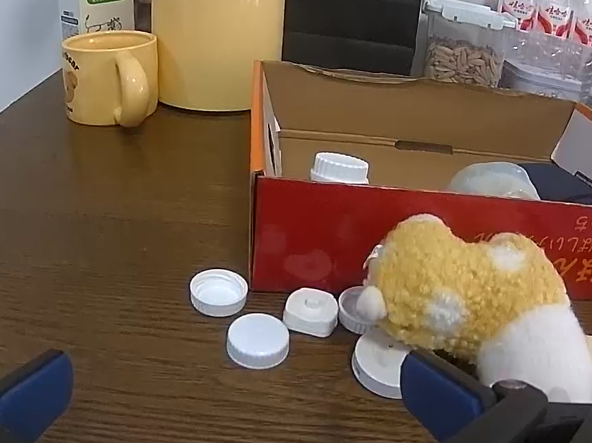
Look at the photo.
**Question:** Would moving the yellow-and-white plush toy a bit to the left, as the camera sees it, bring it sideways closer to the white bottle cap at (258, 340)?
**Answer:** Yes

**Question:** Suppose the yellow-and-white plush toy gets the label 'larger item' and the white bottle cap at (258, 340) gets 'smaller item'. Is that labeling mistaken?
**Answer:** No

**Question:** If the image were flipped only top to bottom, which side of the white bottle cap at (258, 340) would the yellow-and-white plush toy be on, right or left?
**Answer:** Right

